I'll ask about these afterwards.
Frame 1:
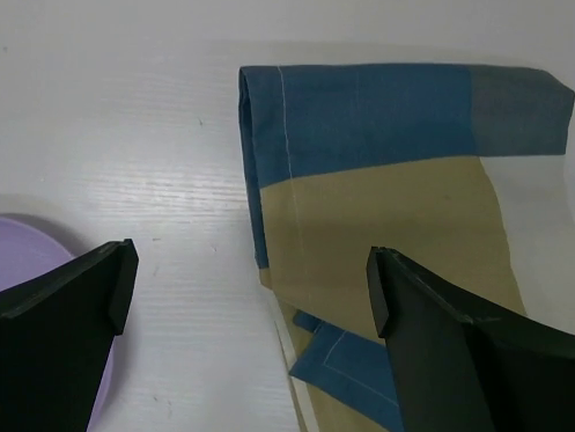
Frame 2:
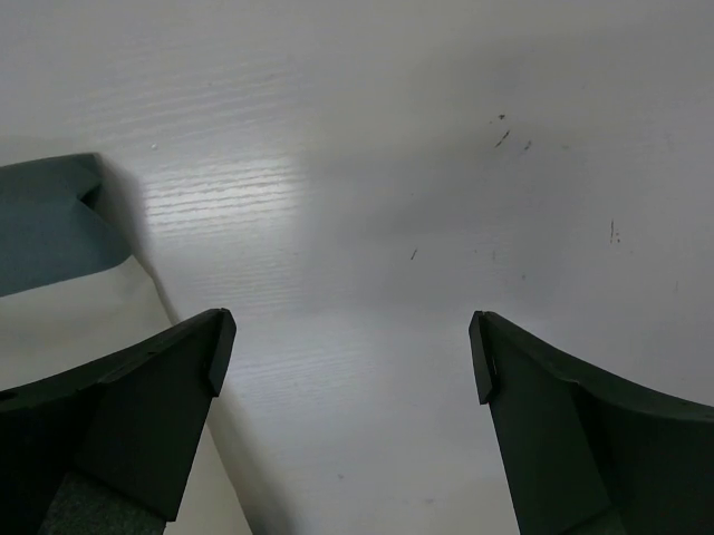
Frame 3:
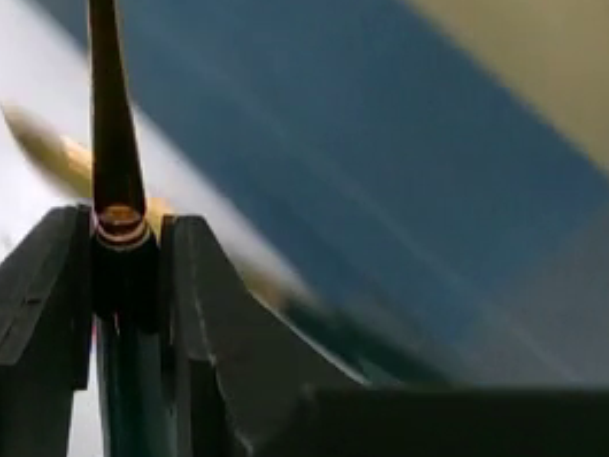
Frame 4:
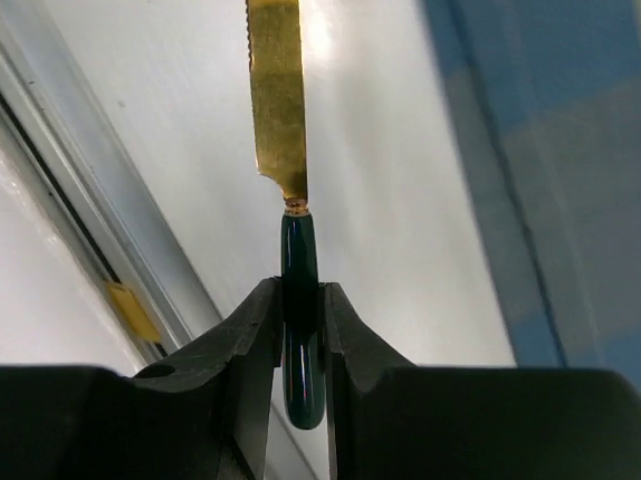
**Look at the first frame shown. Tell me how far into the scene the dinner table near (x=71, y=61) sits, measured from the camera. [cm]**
33.9 cm

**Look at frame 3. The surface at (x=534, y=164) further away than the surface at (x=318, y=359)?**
Yes

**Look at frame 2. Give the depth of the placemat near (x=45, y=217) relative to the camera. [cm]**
21.4 cm

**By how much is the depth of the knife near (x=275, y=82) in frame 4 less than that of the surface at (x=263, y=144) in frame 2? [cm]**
11.0 cm

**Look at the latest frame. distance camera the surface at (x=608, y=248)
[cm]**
23.4 cm

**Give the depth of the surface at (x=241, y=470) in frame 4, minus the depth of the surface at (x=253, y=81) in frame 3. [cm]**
-22.7 cm

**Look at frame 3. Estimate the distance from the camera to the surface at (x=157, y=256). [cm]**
13.7 cm

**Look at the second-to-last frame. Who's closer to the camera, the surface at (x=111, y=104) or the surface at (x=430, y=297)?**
The surface at (x=111, y=104)

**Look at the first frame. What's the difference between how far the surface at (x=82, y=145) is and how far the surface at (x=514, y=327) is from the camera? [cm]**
25.9 cm

